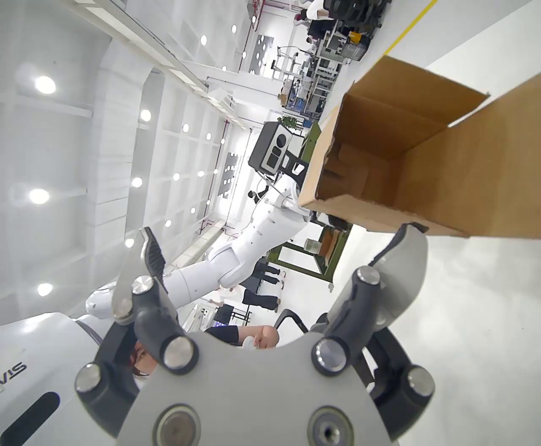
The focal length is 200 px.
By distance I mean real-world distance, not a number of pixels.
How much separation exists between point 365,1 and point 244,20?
4.338 meters

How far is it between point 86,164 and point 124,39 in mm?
2447

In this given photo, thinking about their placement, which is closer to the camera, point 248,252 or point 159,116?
point 248,252

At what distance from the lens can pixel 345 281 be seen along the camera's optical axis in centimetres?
52.5

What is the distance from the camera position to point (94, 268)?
415.7cm

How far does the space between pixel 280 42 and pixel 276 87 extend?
1.717 meters

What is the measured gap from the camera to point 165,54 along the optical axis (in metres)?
3.885

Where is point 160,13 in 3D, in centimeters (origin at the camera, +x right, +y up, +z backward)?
(-207.7, 398.5, -360.7)

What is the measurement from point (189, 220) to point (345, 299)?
7041 mm

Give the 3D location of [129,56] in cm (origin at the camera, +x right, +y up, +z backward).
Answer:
(-271.8, 314.6, -371.7)

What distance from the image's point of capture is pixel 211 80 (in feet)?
16.111

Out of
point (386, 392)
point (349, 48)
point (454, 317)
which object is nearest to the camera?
point (386, 392)

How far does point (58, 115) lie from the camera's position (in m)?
3.069

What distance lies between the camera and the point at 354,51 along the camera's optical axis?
2.965 m

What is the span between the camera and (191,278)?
496 mm

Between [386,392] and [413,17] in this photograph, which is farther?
[413,17]

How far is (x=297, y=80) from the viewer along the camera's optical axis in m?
4.537
